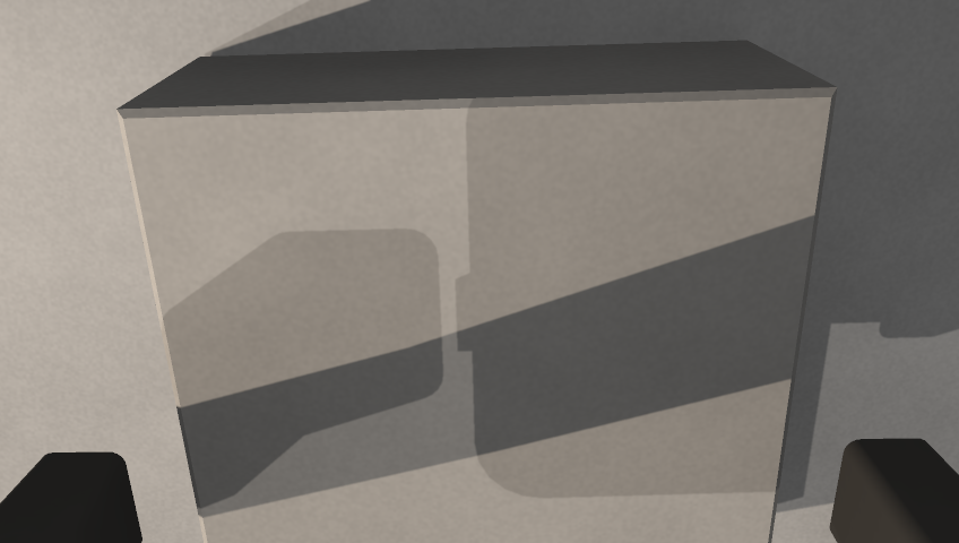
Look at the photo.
Hand frame: pixel column 434, row 74's up/down offset from the tool axis?
A: 2 in down B: 2 in up
B
What translation, sideways and vertical only, points the jaws at the box at column 483, row 287?
A: 0 in to the left, 1 in down B: 0 in to the left, 1 in up
B
Going by the picture from the wrist, should the gripper shift up or shift down to point at pixel column 631, row 19?
A: down B: up
B
